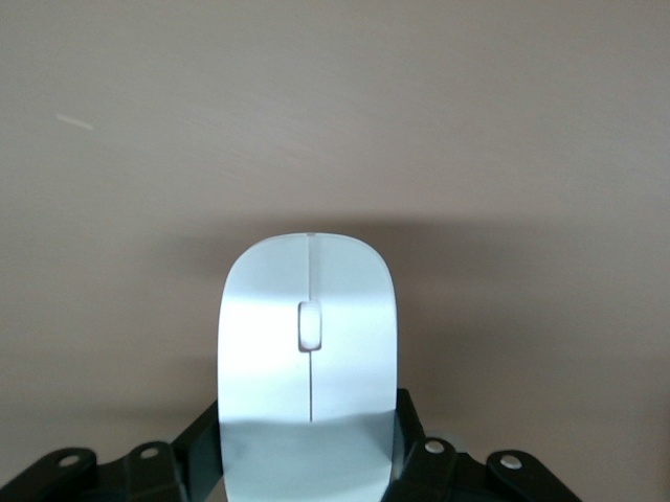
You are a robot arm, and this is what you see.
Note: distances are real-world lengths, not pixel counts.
Say how far the spot at [242, 393] is from the spot at [603, 414]. -> 20.5 cm
Does this frame include the mouse? Write 1 for yes and 0 for no. -> 1
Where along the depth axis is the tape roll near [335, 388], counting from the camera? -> tape roll not found
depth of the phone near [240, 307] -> not in view
